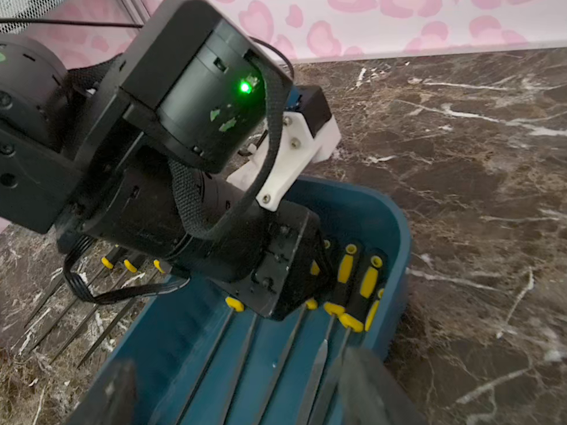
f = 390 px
pixel (x=233, y=372)-to-pixel (x=498, y=143) depth gap ... 2.1 inches
pixel (x=467, y=262)-to-pixel (x=126, y=267) depth gap ... 4.3 inches
pixel (x=11, y=46)-to-pixel (x=185, y=377) depth gap ... 6.6 inches
depth at pixel (x=400, y=2) ... 19.7 inches
